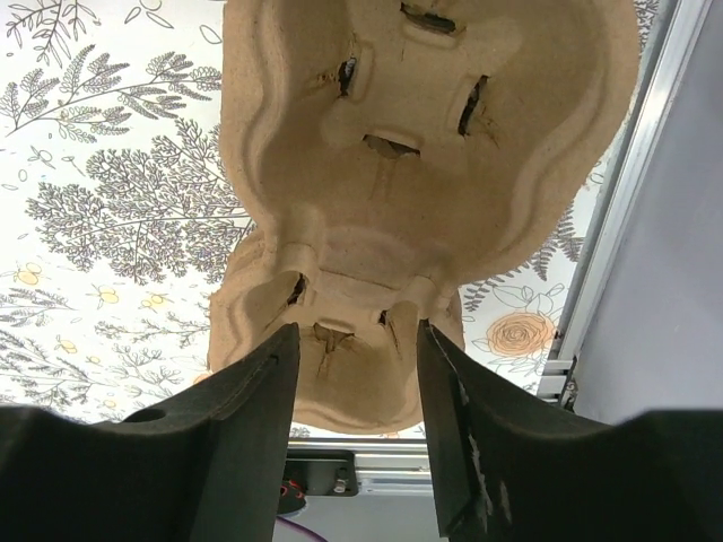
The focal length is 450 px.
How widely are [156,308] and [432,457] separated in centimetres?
21.9

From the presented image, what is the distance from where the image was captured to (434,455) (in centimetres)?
11.4

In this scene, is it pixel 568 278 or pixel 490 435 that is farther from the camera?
pixel 568 278

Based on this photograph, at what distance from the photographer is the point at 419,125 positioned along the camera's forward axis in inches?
6.42

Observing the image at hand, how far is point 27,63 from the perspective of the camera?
18.6 cm

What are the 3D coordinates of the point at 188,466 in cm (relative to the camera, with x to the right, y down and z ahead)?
(-2.2, 2.4, 5.6)

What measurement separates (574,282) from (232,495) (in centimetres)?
24.0

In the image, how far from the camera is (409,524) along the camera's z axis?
47.1 centimetres

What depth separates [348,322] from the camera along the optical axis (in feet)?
0.706

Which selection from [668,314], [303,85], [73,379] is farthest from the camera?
[73,379]

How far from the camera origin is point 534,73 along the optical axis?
0.127m

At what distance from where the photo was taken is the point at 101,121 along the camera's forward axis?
200 millimetres

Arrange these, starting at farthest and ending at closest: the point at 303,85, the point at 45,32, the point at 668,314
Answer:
1. the point at 668,314
2. the point at 45,32
3. the point at 303,85

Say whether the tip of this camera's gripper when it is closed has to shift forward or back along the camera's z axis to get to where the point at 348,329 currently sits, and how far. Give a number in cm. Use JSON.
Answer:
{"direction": "forward", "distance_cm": 7.0}

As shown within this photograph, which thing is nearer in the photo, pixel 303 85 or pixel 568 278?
pixel 303 85

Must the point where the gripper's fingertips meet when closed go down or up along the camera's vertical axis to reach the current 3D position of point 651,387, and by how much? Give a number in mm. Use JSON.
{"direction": "down", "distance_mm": 43}

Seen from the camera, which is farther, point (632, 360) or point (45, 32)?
point (632, 360)

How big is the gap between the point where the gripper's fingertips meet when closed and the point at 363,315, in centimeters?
6.5

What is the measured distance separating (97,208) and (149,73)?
0.083 meters

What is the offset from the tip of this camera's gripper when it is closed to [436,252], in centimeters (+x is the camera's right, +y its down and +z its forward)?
(2.8, -2.8, 1.1)

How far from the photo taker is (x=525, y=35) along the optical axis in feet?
0.403

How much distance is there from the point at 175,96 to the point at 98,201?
0.077 meters

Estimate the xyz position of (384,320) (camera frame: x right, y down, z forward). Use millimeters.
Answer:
(11, 22, 218)

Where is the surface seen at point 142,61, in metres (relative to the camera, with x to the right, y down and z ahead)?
(-0.091, -0.089, 0.183)

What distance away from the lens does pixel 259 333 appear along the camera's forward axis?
0.639 feet

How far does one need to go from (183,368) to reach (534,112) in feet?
0.921

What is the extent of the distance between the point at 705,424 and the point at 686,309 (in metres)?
0.217
